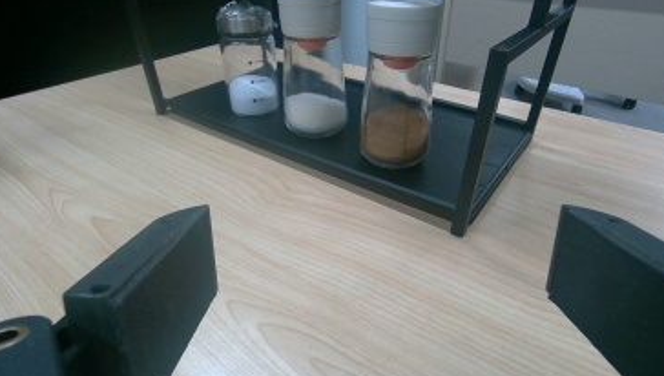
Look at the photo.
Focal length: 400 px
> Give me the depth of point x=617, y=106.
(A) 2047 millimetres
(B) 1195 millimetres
A
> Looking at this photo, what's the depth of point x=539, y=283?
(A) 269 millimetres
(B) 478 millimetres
A
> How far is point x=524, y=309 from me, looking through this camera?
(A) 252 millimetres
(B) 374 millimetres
A
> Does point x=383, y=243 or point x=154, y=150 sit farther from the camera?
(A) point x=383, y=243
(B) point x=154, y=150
B
